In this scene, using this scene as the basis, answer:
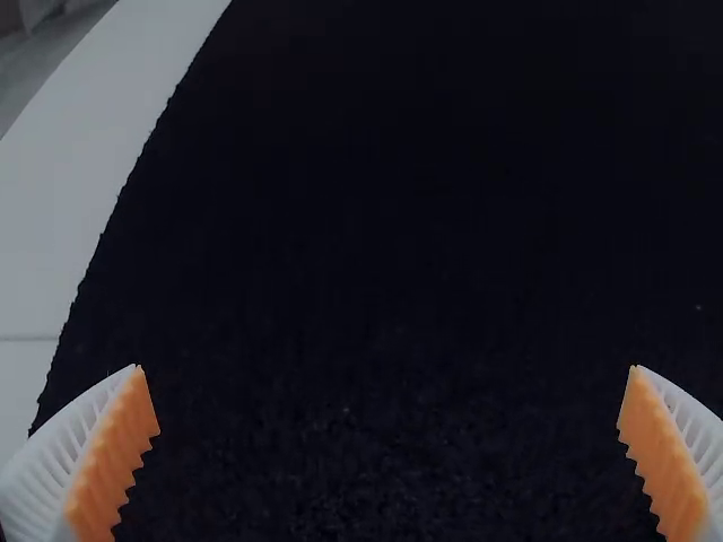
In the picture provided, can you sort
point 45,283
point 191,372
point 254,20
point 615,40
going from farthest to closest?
point 254,20 > point 615,40 > point 45,283 > point 191,372

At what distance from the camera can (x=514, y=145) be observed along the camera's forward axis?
0.366 meters

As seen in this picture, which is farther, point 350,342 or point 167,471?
point 350,342

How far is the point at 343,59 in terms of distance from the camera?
459mm

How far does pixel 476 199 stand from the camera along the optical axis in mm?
332

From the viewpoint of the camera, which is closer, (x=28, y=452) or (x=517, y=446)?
(x=28, y=452)

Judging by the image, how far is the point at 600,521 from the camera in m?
0.206

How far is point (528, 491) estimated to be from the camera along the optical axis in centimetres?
21.8

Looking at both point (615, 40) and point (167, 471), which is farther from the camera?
point (615, 40)

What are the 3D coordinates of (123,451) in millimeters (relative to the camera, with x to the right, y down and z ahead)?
(-52, 33, 106)

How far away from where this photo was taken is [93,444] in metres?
0.096

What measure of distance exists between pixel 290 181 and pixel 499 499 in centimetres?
21.8

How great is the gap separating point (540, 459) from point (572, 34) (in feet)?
1.296

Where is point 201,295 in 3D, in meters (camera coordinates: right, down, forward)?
(-0.095, 0.006, 0.296)

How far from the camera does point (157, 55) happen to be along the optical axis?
1.727 ft

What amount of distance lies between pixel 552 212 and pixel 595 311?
6.9 centimetres

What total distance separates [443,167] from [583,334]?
5.38 inches

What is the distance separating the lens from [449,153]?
0.363 metres

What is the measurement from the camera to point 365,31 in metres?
0.497

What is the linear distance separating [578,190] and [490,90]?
0.390 ft

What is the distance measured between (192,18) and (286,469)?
0.539 m

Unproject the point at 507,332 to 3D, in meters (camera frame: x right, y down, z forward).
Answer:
(0.050, 0.022, 0.270)

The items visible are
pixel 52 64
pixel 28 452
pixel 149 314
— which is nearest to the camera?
pixel 28 452
